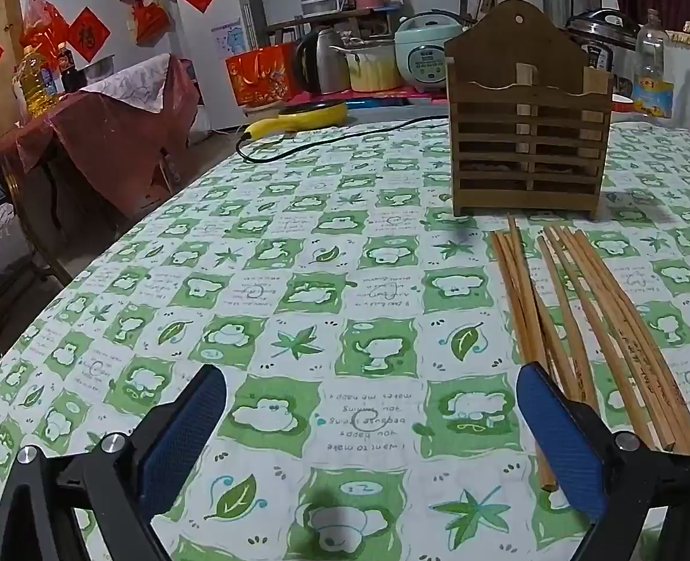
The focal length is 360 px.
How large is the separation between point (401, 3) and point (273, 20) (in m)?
0.952

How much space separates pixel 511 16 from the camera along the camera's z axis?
0.233 meters

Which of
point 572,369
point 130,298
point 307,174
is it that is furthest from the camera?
point 307,174

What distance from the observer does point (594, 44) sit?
61.2cm

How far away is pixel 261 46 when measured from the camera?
6.740ft

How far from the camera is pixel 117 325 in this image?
235mm

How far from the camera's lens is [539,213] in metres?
0.286

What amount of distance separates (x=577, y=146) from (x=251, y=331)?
0.947 ft

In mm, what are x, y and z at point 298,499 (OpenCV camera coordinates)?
(-20, 90, 127)

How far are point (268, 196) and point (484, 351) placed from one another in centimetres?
30.3

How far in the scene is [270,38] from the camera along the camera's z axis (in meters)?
2.051

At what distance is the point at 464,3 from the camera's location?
5.685 feet

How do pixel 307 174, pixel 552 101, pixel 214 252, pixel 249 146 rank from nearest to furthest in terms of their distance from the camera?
pixel 552 101
pixel 214 252
pixel 307 174
pixel 249 146

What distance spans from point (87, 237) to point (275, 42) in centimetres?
172.9

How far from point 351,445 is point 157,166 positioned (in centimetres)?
190.1

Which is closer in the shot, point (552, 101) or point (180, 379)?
point (180, 379)

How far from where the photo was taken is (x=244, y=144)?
25.69 inches

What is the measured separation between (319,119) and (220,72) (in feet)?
6.733

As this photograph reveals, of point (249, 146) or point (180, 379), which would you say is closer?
point (180, 379)

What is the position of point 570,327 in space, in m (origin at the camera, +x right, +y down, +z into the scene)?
(0.129, 0.028, 0.176)

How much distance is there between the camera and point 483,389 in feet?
0.527

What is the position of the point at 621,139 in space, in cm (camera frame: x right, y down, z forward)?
(46.4, -23.6, 43.9)

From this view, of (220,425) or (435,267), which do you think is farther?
(435,267)
